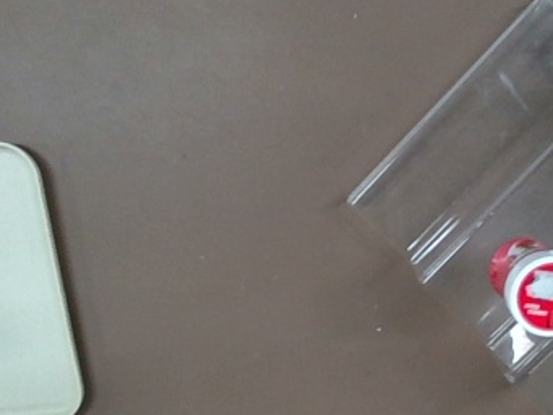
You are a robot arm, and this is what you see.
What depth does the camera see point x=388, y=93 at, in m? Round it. Around 0.54 m.
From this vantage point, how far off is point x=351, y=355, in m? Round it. Around 0.57 m.
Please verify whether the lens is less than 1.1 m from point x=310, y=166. Yes.
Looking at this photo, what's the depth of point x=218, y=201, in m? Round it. Around 0.57 m.
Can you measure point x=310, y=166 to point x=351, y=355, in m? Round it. Around 0.18 m.
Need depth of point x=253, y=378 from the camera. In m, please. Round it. Around 0.59 m.
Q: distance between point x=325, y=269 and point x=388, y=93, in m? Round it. Around 0.17 m.
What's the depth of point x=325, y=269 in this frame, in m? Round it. Around 0.57 m.
